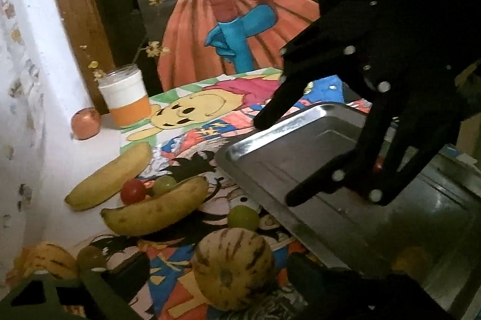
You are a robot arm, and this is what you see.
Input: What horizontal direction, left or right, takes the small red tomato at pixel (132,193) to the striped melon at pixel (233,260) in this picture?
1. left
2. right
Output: 2
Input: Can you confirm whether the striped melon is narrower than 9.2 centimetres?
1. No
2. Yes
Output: 2
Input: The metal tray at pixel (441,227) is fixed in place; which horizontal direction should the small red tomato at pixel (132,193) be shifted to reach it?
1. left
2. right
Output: 2
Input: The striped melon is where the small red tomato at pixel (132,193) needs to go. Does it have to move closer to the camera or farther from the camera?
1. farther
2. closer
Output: 2
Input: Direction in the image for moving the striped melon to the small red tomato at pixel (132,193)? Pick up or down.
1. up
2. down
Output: 1
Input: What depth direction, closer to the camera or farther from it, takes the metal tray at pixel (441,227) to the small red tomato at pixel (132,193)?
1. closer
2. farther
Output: 2
